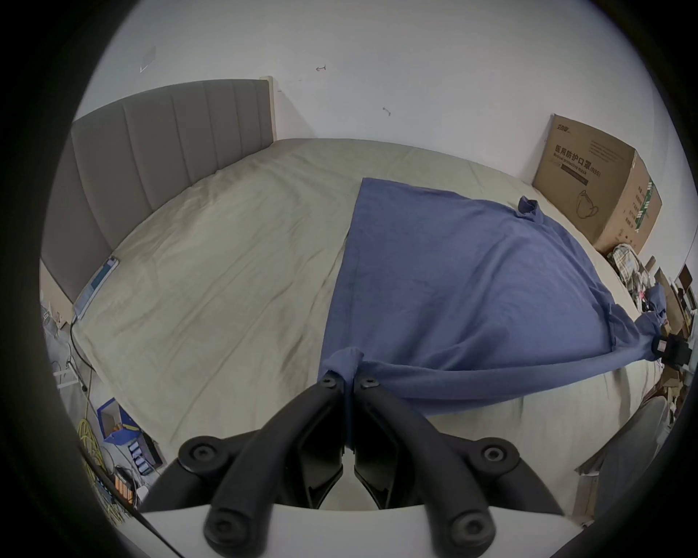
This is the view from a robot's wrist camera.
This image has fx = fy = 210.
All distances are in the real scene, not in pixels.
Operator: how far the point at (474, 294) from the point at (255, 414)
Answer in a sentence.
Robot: The distance of the point at (474, 294) from the point at (255, 414) is about 0.252 meters.
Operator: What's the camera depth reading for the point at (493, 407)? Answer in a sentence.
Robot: From the lens, the point at (493, 407) is about 0.147 meters away.
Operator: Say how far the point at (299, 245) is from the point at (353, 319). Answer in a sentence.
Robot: The distance of the point at (299, 245) from the point at (353, 319) is about 0.132 meters.
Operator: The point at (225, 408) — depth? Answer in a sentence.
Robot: The camera is separated from the point at (225, 408) by 0.124 meters.
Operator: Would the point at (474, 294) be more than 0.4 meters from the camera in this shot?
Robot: No
